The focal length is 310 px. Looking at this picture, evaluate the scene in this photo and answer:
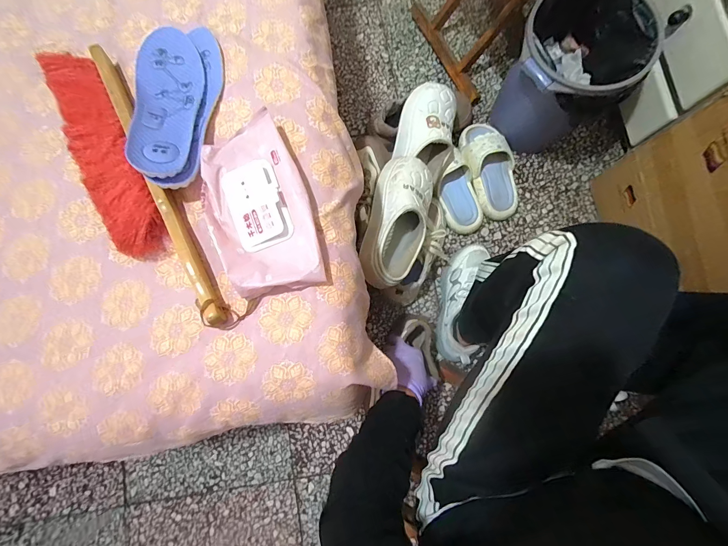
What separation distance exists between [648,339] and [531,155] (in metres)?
0.630

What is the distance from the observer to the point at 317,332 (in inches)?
13.88

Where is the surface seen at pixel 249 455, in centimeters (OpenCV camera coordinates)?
(-26.7, 42.7, 73.5)

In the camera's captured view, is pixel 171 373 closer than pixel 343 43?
Yes

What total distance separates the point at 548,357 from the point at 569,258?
0.394ft

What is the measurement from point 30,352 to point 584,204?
41.77 inches

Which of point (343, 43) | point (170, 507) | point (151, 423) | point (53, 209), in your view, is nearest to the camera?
point (151, 423)

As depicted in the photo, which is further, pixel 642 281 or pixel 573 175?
pixel 573 175

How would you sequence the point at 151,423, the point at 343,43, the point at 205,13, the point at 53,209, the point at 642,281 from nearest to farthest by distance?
the point at 642,281 < the point at 151,423 < the point at 53,209 < the point at 205,13 < the point at 343,43

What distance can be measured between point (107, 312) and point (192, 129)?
9.54 inches

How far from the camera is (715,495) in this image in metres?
0.328

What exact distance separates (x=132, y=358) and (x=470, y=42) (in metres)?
1.066

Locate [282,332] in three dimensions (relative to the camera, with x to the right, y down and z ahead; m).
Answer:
(-0.091, 0.067, 0.350)

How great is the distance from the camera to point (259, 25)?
42.9cm

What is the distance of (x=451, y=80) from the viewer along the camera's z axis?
0.851 m

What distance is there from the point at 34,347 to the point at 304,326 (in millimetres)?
323

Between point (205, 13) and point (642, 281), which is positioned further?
point (205, 13)

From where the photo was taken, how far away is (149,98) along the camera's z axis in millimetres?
397

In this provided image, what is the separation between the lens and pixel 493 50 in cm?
86.6

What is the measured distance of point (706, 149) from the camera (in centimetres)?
51.3

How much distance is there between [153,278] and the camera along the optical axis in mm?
371

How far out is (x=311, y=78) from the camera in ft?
1.364

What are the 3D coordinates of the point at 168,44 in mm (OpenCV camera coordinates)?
(-264, -308, 424)
